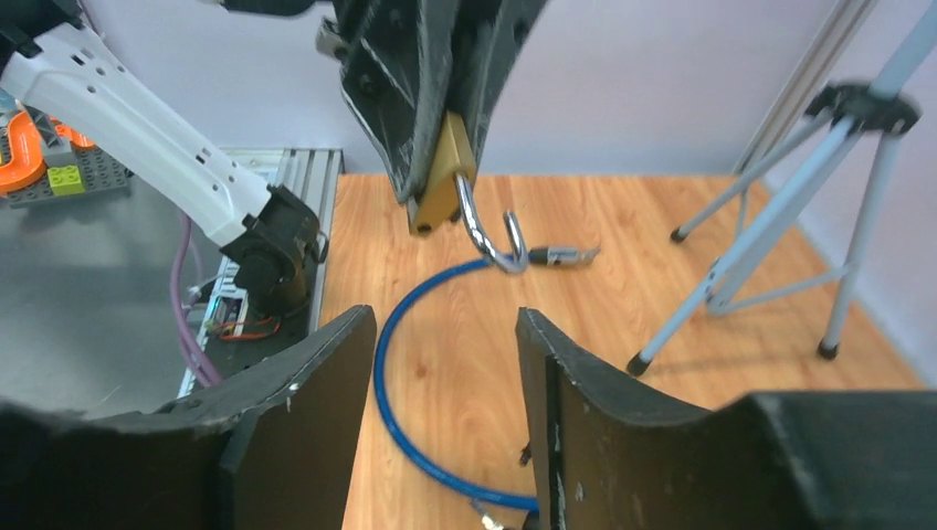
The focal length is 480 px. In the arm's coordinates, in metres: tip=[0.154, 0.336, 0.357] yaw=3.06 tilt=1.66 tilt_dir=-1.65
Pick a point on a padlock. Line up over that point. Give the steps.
Padlock: pixel (442, 182)
Spot straight below the gripper: below the image
Offset right in the image: about -0.004 m
Offset up in the image: about 0.041 m
Image right, in the arm's axes = (cos(yaw), sin(yaw)) = (cos(3.06), sin(3.06)) = (-0.997, 0.082)
Image up, in the arm's axes = (-sin(yaw), cos(yaw)) = (-0.082, -0.997)
Move = offset right * image right + offset up * image up = -0.004 * (-0.997, 0.082) + 0.041 * (-0.082, -0.997) = (0.001, -0.041) m
Goal = tip + move = (0.154, 0.336) + (0.001, -0.041) = (0.155, 0.295) m
Length of the move = sqrt(0.001^2 + (-0.041)^2) = 0.041 m
Lined up already (within 0.02 m)? 0.041 >= 0.02, so no
